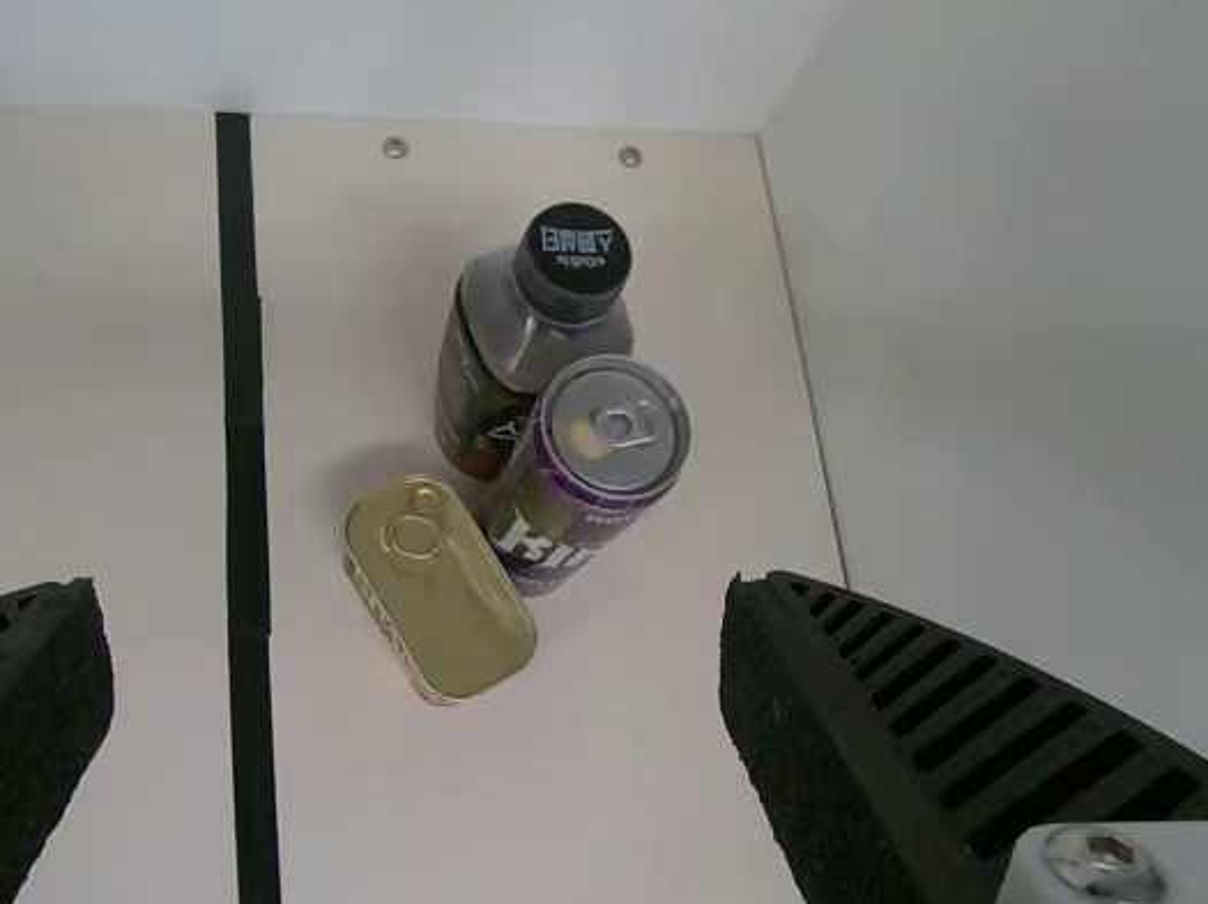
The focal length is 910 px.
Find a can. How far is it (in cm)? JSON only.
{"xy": [604, 452], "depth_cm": 31.6}
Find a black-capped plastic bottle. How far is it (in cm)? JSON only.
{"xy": [537, 304], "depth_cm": 32.8}
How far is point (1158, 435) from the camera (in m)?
0.313
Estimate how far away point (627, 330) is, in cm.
35.9
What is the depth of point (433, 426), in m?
0.469
